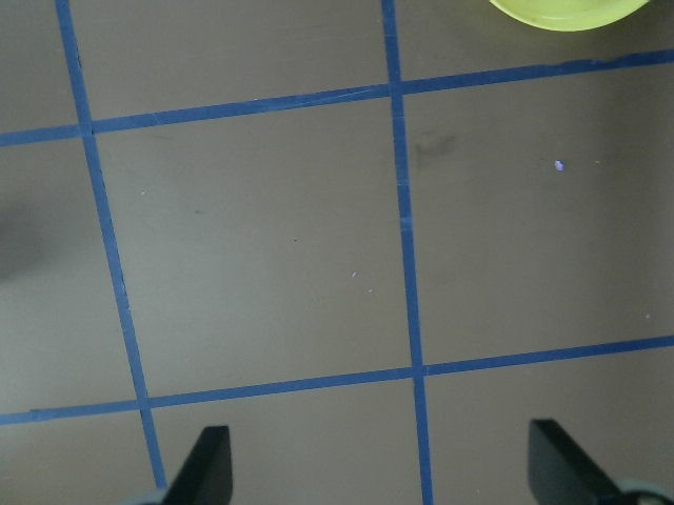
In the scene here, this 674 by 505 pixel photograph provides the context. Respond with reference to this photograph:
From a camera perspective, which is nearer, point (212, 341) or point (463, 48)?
point (463, 48)

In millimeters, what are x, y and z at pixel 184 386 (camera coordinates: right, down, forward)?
(-139, 120, 432)

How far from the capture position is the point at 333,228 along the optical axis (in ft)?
1.32

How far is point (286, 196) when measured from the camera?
397mm

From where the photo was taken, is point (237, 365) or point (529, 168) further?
point (237, 365)

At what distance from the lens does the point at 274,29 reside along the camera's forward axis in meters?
0.37

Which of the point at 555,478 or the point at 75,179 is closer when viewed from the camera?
the point at 555,478

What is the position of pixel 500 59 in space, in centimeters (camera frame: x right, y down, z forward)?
(12.4, -14.9, 37.7)

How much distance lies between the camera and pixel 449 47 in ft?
1.23

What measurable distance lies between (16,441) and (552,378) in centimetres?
48.9

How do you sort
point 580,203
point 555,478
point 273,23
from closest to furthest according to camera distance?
1. point 555,478
2. point 273,23
3. point 580,203

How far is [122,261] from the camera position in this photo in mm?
407

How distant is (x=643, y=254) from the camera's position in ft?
1.35

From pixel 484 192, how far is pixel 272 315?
20.6cm

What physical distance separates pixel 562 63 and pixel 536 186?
0.10 m

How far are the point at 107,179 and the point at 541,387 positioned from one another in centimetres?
41.3

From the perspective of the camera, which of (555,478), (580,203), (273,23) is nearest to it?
(555,478)

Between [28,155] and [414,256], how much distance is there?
1.056ft

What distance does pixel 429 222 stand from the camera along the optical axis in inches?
15.90

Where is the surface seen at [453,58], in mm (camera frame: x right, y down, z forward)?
(87, -150, 376)

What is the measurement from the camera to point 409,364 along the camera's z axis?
1.414 ft

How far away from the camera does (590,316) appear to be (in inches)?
16.70

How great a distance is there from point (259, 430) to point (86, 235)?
0.743 ft
